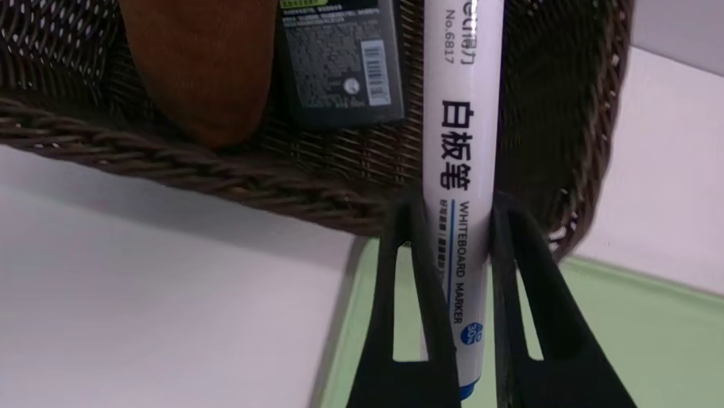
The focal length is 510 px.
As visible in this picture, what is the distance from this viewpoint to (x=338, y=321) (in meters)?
0.300

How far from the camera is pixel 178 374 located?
28.9 cm

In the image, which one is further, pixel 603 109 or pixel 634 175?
pixel 634 175

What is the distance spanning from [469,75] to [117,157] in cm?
17.1

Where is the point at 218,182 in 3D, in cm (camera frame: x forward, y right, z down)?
(21.3, -5.7, -0.8)

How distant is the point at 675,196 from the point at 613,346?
0.114 meters

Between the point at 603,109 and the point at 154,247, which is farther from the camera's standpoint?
the point at 154,247

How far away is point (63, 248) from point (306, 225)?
0.435ft

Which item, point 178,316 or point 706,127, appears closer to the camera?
point 178,316

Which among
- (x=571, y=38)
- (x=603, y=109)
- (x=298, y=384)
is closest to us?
(x=603, y=109)

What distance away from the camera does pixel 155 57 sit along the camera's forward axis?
0.231m

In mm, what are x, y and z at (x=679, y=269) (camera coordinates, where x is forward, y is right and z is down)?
(317, 211, 43)

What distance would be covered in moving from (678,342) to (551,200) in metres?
0.166

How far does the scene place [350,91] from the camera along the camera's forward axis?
26.9 cm

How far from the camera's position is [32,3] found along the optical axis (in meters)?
0.264

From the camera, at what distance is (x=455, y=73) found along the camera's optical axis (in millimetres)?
86

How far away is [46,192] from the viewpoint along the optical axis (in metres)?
0.308

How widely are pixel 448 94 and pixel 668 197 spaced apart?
310 mm

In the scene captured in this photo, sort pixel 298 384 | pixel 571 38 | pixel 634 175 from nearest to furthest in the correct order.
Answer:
pixel 571 38 → pixel 298 384 → pixel 634 175

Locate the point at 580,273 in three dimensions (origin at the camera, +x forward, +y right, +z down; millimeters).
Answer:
(311, 139, 44)

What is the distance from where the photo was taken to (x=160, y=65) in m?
0.233

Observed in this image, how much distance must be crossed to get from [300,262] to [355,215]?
0.101 metres

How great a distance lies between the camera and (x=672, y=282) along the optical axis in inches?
12.23
